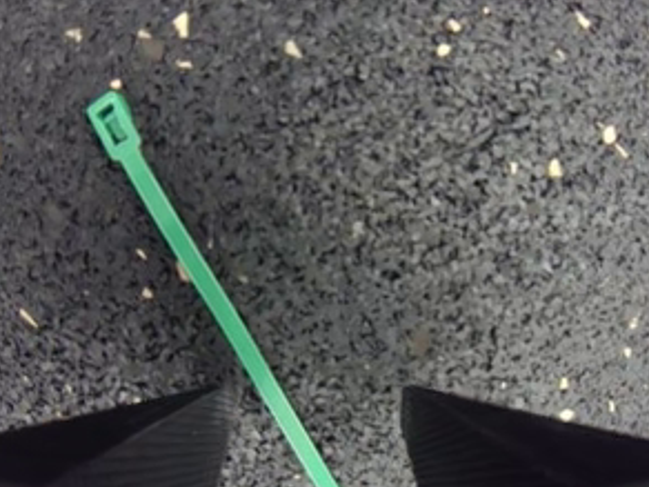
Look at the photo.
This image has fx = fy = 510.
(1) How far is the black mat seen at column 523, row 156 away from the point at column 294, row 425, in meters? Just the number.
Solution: 0.089
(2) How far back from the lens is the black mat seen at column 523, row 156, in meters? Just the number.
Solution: 0.120
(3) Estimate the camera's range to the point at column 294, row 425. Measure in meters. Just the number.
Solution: 0.120
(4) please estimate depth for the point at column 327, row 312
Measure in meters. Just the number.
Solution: 0.118
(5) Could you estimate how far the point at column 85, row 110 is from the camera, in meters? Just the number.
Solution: 0.107
